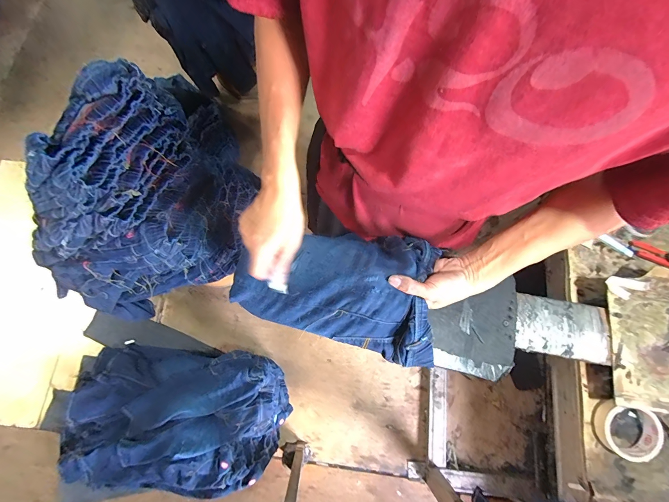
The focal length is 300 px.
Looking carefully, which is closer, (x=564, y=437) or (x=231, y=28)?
(x=564, y=437)

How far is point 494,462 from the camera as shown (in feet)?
3.98

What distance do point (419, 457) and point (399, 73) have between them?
1.45 m

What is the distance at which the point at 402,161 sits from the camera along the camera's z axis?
0.33 meters

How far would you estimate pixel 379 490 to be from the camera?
122.7cm

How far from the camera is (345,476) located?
1.23 metres

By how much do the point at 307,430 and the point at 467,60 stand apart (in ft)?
4.66

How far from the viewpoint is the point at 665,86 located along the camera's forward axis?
187mm

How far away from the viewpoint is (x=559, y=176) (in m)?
0.30

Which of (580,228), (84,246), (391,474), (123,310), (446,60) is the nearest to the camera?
(446,60)

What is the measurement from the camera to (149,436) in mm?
1044

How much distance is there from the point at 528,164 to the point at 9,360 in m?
2.13

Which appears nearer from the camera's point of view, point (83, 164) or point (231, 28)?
point (83, 164)

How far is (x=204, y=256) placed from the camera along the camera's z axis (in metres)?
0.85

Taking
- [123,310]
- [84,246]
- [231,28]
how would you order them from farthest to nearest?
[231,28] → [123,310] → [84,246]

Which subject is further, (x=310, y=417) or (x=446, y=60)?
(x=310, y=417)

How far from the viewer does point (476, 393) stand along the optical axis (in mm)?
1316

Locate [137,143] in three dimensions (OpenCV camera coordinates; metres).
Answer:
(-0.429, -0.234, 0.649)

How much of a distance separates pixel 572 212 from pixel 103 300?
117.6 cm

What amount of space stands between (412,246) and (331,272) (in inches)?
5.39

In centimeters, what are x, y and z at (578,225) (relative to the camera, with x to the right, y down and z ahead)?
(30.2, -3.2, 36.9)

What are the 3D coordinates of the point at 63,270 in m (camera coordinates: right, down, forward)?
(-0.724, 0.053, 0.797)

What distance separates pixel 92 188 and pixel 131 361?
0.98m
